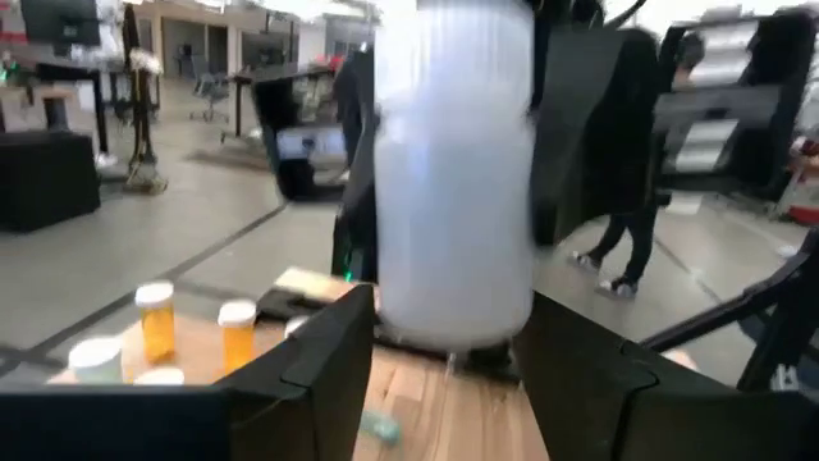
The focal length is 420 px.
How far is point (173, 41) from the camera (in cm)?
530.8
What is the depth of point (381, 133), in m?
0.093
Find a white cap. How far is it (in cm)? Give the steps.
Location: (237, 313)
Endpoints: (219, 313), (255, 313)
Span in pixels = 255 − 219 = 36 px
True span ≈ 2.6 cm
Depth = focal length × true span / span in pixels = 420 × 2.6 / 36 = 30.3 cm
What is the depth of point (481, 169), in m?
0.086
